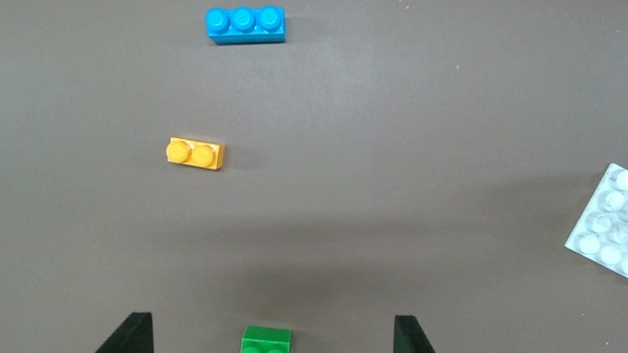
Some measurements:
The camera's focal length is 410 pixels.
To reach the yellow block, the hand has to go left.
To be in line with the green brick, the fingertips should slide 4 centimeters to the left.
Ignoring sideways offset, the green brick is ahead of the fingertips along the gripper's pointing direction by 35 centimeters.
